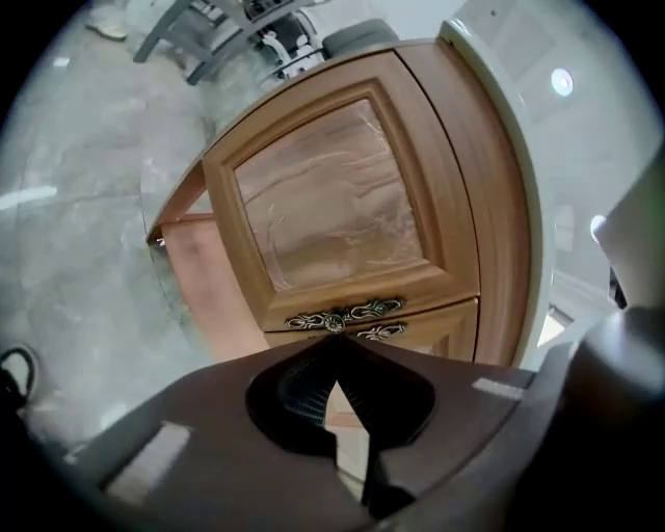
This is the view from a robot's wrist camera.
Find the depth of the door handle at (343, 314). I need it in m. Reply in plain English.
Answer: The depth of the door handle at (343, 314) is 0.151 m.
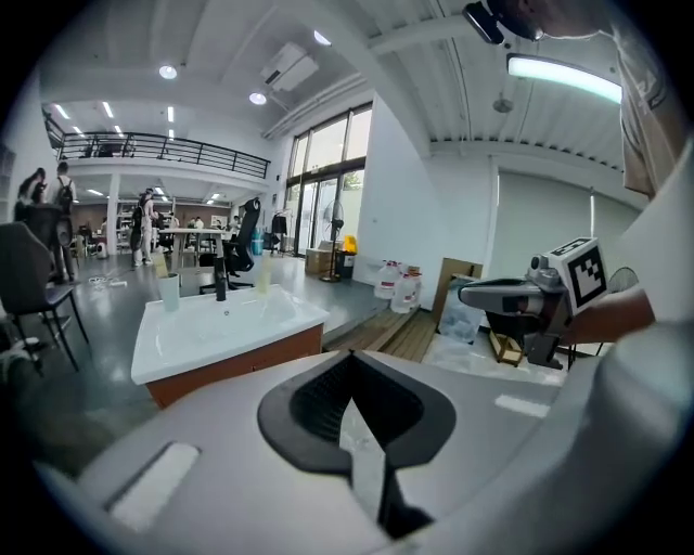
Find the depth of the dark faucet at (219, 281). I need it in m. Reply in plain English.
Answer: The depth of the dark faucet at (219, 281) is 0.536 m.
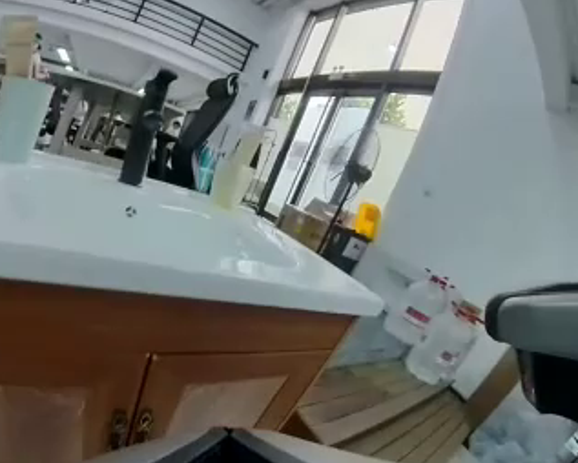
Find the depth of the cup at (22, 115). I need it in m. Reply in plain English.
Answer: The depth of the cup at (22, 115) is 0.277 m.
